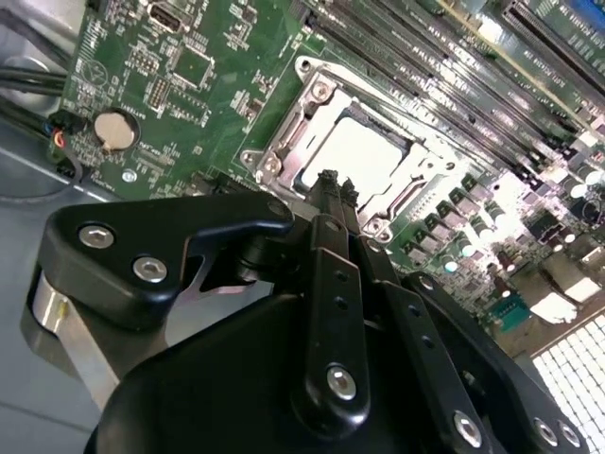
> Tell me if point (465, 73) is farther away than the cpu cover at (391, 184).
No
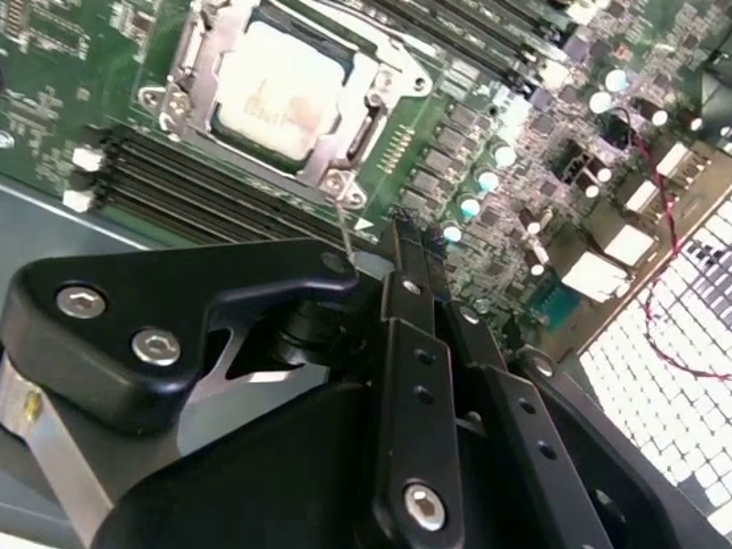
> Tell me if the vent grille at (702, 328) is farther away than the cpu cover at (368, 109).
No
